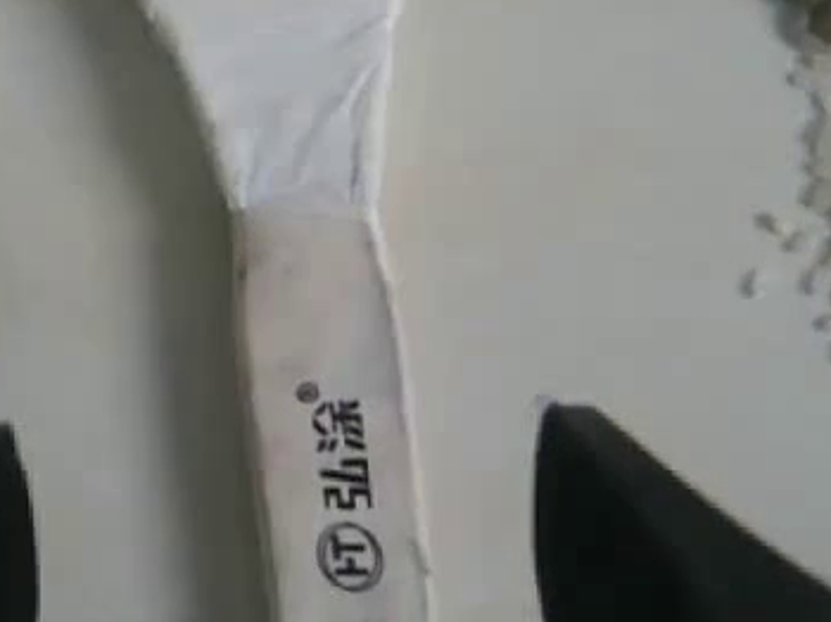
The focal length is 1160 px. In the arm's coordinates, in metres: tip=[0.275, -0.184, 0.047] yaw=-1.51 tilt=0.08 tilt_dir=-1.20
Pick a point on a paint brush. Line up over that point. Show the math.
Paint brush: at (312, 148)
Spot straight below the gripper: (254, 290)
Offset right in the image ≈ 0.009 m
Offset up in the image ≈ 0.019 m
Image right, in the arm's axes = (cos(yaw), sin(yaw)) = (cos(-1.51), sin(-1.51)) = (0.061, -0.998)
Image up, in the arm's axes = (-sin(yaw), cos(yaw)) = (0.998, 0.061)
Move = offset right × image right + offset up × image up = 0.009 × (0.061, -0.998) + 0.019 × (0.998, 0.061) = (0.020, -0.008) m
New position = tip + move = (0.275, -0.184) + (0.020, -0.008) = (0.295, -0.192) m
Distance to move = √(0.020² + (-0.008)²) = 0.022 m
Already lined up (within 0.02 m)? 0.022 ≥ 0.02, so no
